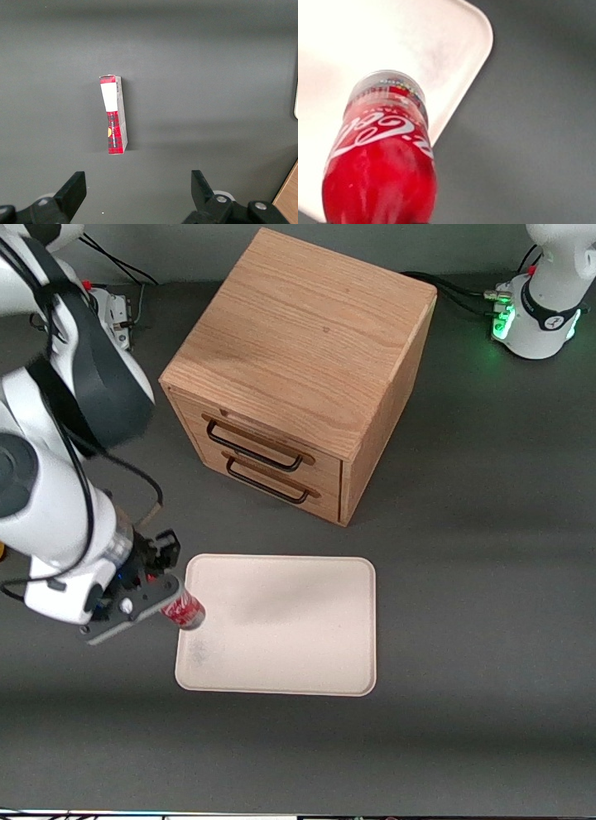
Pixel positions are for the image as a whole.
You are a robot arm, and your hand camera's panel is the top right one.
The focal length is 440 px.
From this vantage point, how far off is the surface at <312, 34>? Tell me briefly. Maybe 428mm.
Let me check the distance from the surface at <312, 34> to the surface at <304, 130>. Tell me briefly. Estimated: 99mm.
Checking: how far is the coke bottle near <377, 189> from my camera right now? Tell me briefly. Depth: 152mm.
